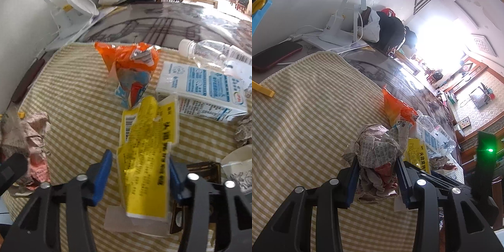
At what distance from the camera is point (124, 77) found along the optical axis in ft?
0.493

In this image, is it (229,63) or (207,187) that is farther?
(229,63)

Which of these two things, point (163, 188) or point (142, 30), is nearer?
point (163, 188)

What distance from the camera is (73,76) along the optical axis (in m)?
0.235

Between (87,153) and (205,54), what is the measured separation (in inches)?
8.46

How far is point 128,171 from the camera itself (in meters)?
0.103

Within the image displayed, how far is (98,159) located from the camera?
0.156 m

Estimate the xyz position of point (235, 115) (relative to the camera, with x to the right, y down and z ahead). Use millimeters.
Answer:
(122, -10, 108)

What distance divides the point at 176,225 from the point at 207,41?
0.250 metres

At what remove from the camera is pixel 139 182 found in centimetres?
9.5

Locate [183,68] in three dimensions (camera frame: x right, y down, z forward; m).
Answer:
(0.067, -0.068, 0.132)

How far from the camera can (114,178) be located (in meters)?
0.142

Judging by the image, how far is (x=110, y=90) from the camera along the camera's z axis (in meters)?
0.193

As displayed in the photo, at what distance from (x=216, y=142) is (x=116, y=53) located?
0.551 ft

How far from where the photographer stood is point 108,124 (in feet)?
0.561

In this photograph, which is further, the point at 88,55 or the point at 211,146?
the point at 88,55

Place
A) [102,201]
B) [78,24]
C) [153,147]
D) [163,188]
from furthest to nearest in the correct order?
1. [78,24]
2. [102,201]
3. [153,147]
4. [163,188]

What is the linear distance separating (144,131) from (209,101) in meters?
0.073

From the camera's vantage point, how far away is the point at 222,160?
0.375 feet

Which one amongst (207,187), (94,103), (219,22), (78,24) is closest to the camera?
(207,187)

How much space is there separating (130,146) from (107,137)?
5.3 cm

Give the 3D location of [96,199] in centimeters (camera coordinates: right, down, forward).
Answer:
(-1.9, 4.5, 6.9)

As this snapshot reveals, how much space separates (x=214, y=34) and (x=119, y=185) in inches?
14.34
